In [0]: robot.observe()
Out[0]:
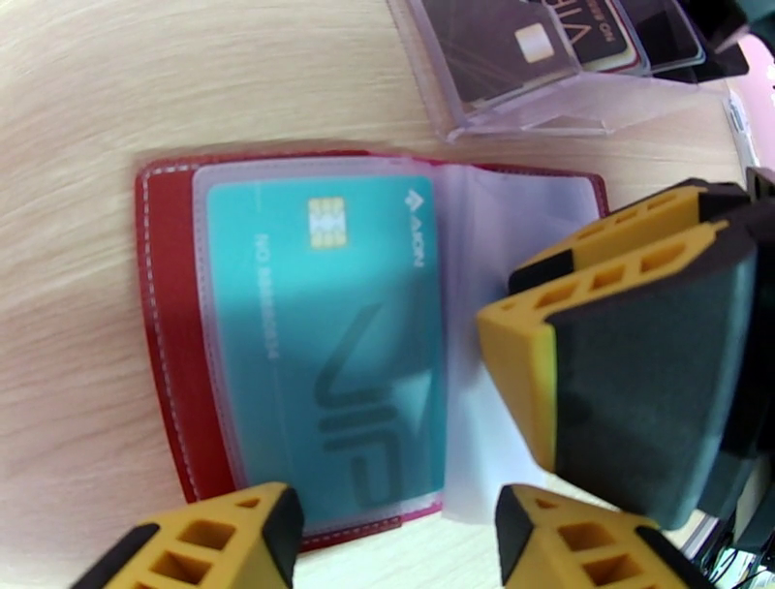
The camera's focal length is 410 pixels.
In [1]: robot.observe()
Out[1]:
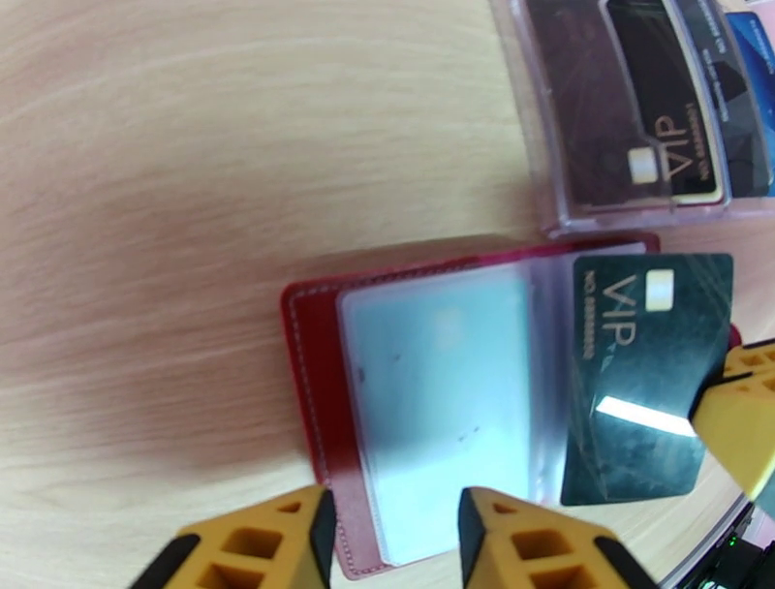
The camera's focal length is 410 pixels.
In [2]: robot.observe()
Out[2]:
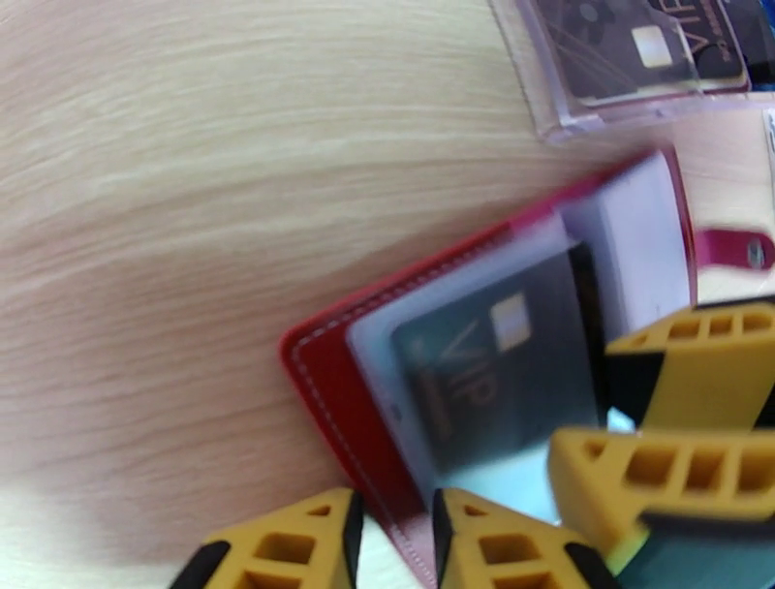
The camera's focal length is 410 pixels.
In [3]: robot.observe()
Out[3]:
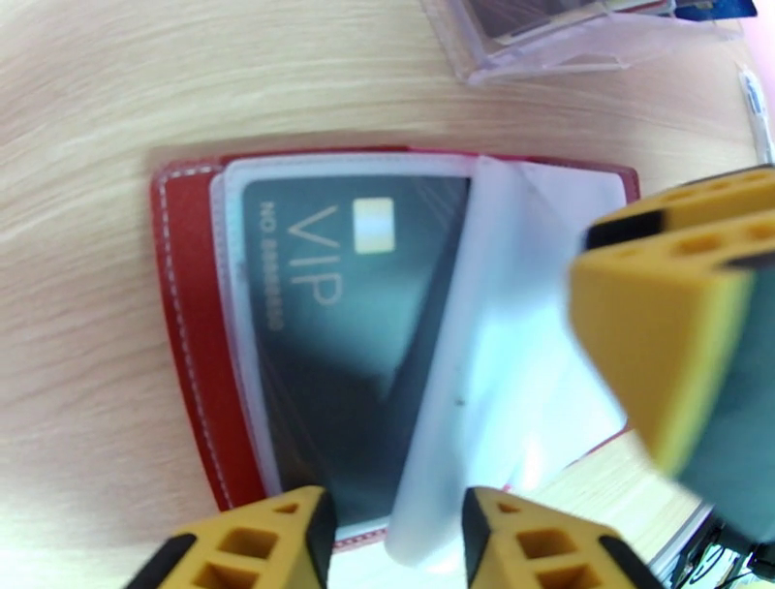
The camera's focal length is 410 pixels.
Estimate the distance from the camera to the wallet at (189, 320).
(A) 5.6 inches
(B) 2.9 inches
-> (B) 2.9 inches
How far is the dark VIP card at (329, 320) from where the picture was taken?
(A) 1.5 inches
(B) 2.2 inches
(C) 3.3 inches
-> (C) 3.3 inches
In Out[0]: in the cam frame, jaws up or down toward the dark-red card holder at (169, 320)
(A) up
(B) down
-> (A) up
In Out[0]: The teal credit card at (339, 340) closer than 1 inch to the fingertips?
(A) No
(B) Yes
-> (A) No
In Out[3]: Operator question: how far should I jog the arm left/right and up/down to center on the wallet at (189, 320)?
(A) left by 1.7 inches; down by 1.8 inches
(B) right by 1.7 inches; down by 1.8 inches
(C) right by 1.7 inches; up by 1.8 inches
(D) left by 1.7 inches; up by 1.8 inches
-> (D) left by 1.7 inches; up by 1.8 inches
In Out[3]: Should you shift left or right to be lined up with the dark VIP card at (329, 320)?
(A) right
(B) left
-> (B) left
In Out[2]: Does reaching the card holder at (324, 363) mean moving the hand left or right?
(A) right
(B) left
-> (B) left
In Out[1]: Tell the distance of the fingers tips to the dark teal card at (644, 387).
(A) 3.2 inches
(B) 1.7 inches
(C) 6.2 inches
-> (A) 3.2 inches
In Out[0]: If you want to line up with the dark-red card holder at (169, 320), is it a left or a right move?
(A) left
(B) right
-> (A) left
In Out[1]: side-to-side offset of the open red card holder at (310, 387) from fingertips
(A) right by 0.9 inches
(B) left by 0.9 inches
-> (B) left by 0.9 inches
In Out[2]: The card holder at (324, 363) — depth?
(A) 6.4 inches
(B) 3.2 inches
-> (B) 3.2 inches
